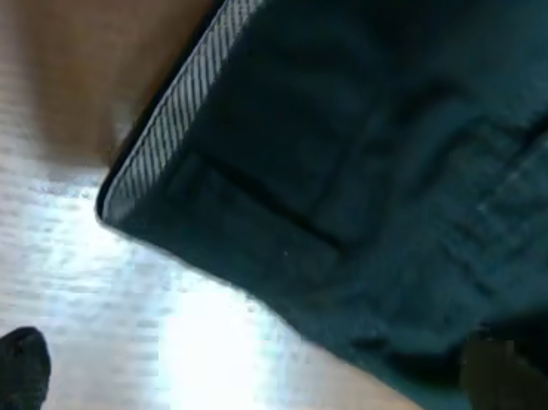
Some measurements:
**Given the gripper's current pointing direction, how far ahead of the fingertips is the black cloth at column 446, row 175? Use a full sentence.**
Along the gripper's pointing direction, the black cloth at column 446, row 175 lies ahead of the fingertips by 6.8 centimeters.

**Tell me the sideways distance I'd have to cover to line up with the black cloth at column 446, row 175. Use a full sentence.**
The horizontal offset in the image from the tool tip to the black cloth at column 446, row 175 is 6.1 centimeters to the right.

